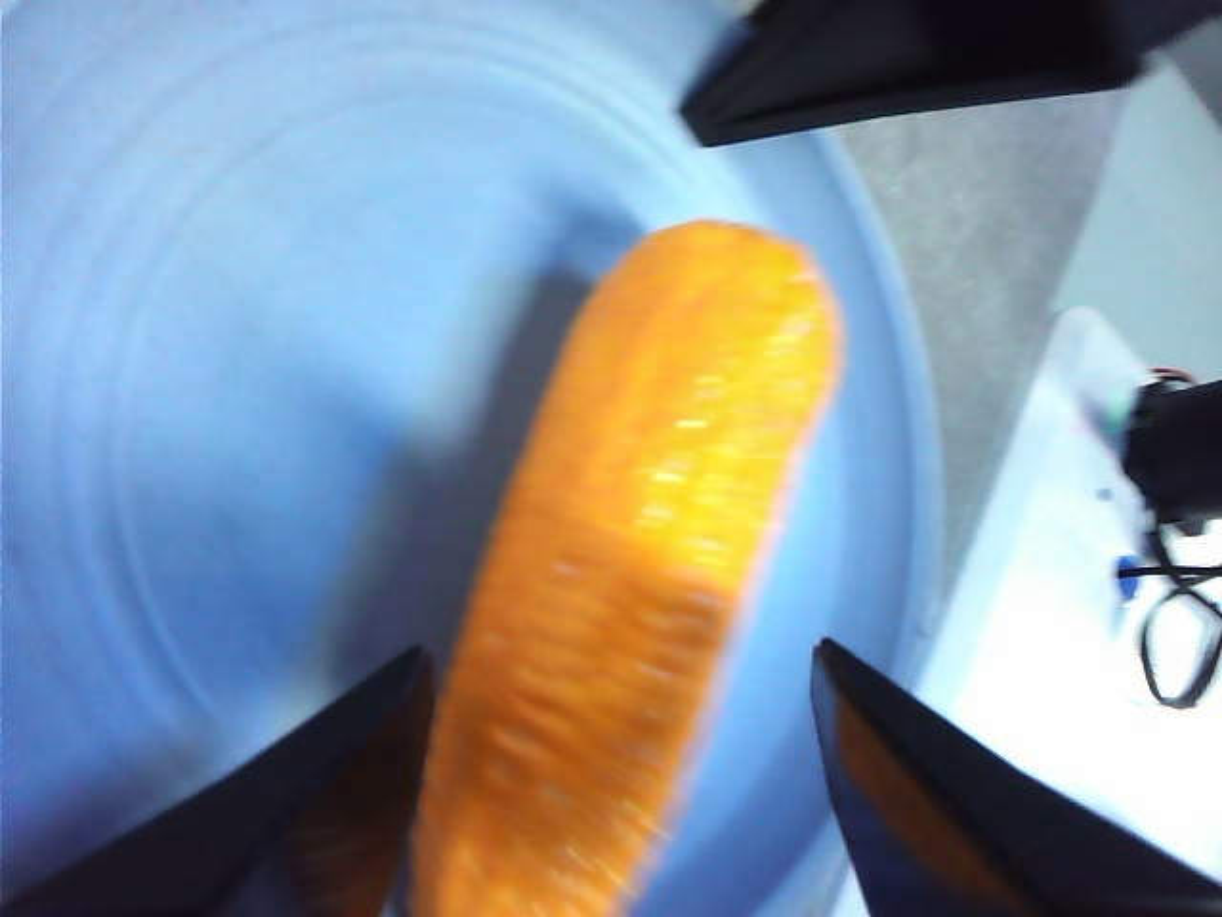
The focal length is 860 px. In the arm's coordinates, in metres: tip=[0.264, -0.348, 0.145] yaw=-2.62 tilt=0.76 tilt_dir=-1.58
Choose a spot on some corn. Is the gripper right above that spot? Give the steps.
Corn: pixel (640, 575)
Going straight down, the gripper lands at: (424, 688)
Gap right in the picture: about 0.021 m
Gap up in the picture: about 0.019 m
Picture right, in the arm's axes = (cos(yaw), sin(yaw)) = (cos(-2.62), sin(-2.62)) = (-0.867, -0.498)
Picture up, in the arm's axes = (-sin(yaw), cos(yaw)) = (0.498, -0.867)
Move = gap right * picture right + gap up * picture up = 0.021 * (-0.867, -0.498) + 0.019 * (0.498, -0.867) = (-0.009, -0.027) m
Goal = tip + move = (0.264, -0.348) + (-0.009, -0.027) = (0.255, -0.375) m
Distance to move = sqrt((-0.009)^2 + (-0.027)^2) = 0.028 m
Lined up (within 0.02 m)? 0.028 >= 0.02, so no
